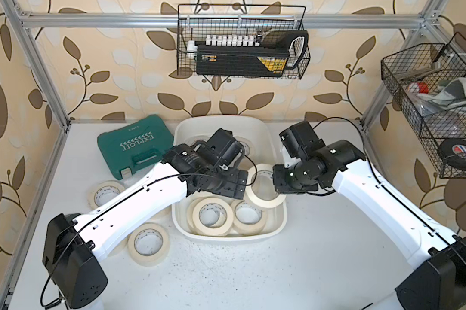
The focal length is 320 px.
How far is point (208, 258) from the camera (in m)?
0.90
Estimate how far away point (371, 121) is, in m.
1.23
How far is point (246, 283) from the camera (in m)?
0.85
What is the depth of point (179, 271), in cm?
87.4
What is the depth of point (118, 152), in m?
1.09
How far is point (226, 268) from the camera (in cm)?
87.8
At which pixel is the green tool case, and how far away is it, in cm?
(127, 148), 108.5 cm
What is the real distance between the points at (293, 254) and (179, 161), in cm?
55.0
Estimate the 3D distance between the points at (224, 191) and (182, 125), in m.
0.46
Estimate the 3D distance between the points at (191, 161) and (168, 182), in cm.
5.6
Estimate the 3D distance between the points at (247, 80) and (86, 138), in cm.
64.0
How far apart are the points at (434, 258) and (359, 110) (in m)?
0.92
